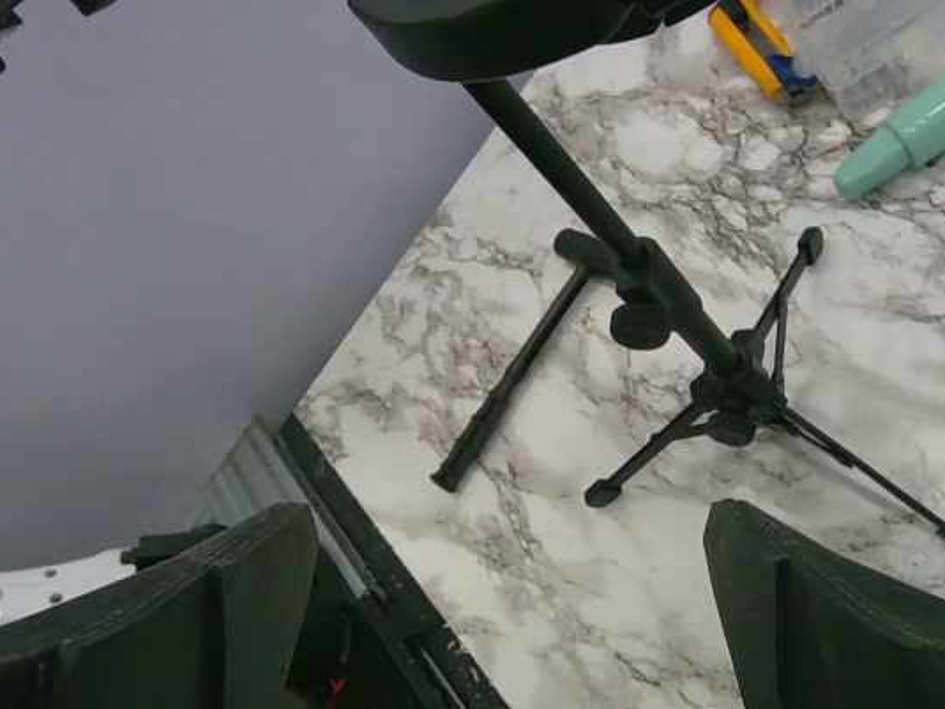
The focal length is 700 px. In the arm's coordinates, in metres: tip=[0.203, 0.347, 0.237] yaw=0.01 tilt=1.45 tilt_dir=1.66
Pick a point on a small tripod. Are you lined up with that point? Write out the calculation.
Small tripod: at (739, 398)
Spot straight below the gripper: (817, 686)
Offset right in the image ≈ 0.009 m (as if seen from straight overhead; perspective puts the point's pixel left of the landing spot)
Offset up in the image ≈ 0.112 m
Image right, in the arm's axes = (cos(yaw), sin(yaw)) = (cos(0.01), sin(0.01)) = (1.000, 0.010)
Image up, in the arm's axes = (-sin(yaw), cos(yaw)) = (-0.010, 1.000)
Move = offset right × image right + offset up × image up = 0.009 × (1.000, 0.010) + 0.112 × (-0.010, 1.000) = (0.008, 0.112) m
Target = tip + move = (0.203, 0.347) + (0.008, 0.112) = (0.211, 0.459) m
Distance to move = √(0.008² + 0.112²) = 0.112 m
Lined up (within 0.02 m)? 0.112 ≥ 0.02, so no
